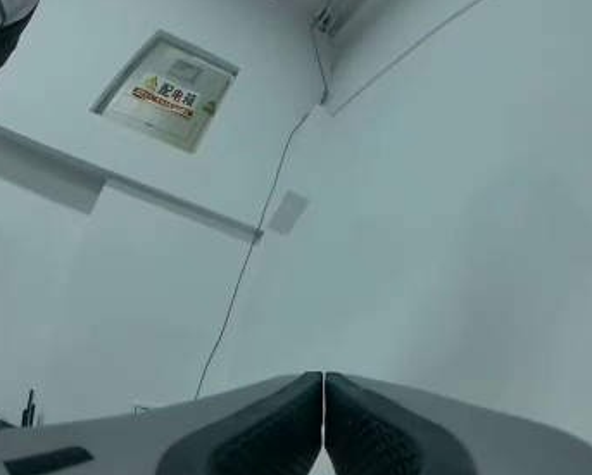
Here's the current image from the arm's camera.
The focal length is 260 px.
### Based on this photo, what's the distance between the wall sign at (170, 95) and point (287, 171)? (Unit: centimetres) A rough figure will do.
around 63 cm

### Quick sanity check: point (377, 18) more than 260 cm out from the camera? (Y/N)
N

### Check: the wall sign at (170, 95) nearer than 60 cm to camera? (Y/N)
N

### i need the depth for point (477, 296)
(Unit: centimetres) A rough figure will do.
around 36 cm

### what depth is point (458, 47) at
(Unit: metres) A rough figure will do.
around 0.56 m

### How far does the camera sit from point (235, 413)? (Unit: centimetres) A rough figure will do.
around 7 cm

